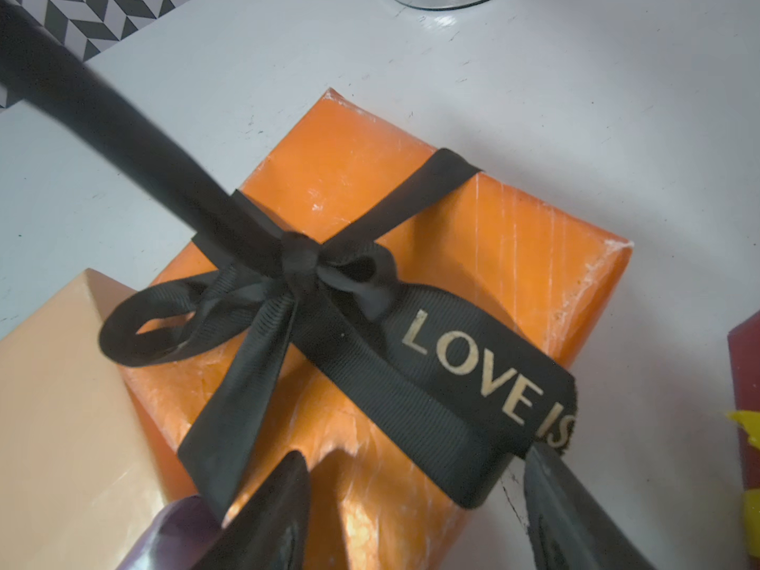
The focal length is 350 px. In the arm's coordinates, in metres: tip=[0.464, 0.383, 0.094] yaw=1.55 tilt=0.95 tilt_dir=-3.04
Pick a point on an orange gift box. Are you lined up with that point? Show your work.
Orange gift box: at (357, 171)
Spot straight below the gripper: (387, 463)
Gap right in the image ≈ -0.013 m
Gap up in the image ≈ 0.095 m
Image right, in the arm's axes = (cos(yaw), sin(yaw)) = (cos(1.55), sin(1.55)) = (0.021, 1.000)
Image up, in the arm's axes = (-sin(yaw), cos(yaw)) = (-1.000, 0.021)
Move = gap right × image right + gap up × image up = -0.013 × (0.021, 1.000) + 0.095 × (-1.000, 0.021) = (-0.095, -0.011) m
Goal = tip + move = (0.464, 0.383) + (-0.095, -0.011) = (0.369, 0.372) m
Length of the move = √((-0.095)² + (-0.011)²) = 0.096 m
Lined up (within 0.02 m)? 0.096 ≥ 0.02, so no
